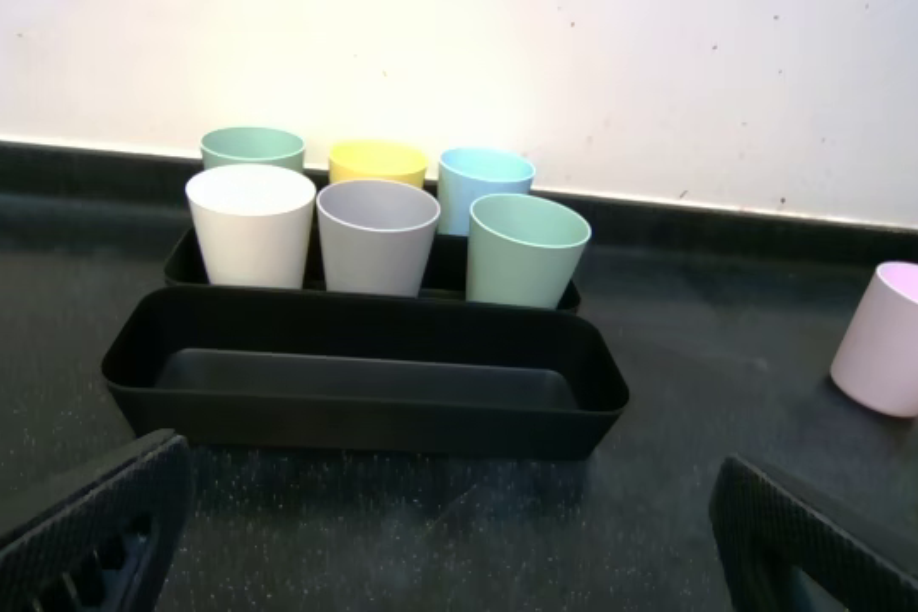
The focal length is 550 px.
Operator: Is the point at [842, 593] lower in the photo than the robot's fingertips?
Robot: Yes.
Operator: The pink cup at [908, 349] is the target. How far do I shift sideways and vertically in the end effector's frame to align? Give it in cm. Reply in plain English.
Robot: Aligning the claw with the pink cup at [908, 349] in the gripper's own frame takes 28.3 cm right and 9.9 cm down.
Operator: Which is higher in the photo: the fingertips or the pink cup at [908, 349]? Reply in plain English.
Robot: In the photo, the pink cup at [908, 349] appears higher than the fingertips.
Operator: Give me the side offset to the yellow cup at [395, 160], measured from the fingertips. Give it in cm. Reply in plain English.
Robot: The arm's lateral step to align the jaws with the yellow cup at [395, 160] is 4.5 cm left.
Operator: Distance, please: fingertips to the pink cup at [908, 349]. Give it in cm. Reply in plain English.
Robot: Straight-line range from the fingertips to the pink cup at [908, 349]: 38.2 cm.
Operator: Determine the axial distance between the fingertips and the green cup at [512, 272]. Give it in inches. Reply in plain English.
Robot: Looking down the gripper's axis, the fingertips are behind the green cup at [512, 272] by 9.3 in.
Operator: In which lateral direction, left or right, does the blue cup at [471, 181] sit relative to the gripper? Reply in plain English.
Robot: The blue cup at [471, 181] lies to the gripper's right.
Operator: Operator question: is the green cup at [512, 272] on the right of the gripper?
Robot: Yes.
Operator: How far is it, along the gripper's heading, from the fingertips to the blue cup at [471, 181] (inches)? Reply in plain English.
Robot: In the gripper's forward direction, the gap from the tips to the blue cup at [471, 181] measures 12.8 in.
